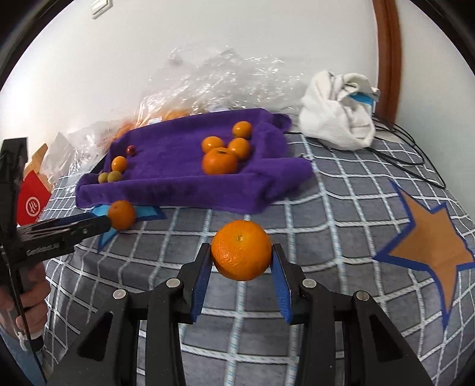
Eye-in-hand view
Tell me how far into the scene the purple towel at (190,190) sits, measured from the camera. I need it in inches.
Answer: Roughly 7.8 in.
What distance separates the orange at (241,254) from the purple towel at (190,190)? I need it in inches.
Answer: Roughly 4.7 in.
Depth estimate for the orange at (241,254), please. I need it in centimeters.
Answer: Roughly 10.2 cm.
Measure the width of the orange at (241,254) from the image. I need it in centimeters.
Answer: Roughly 3.7 cm.
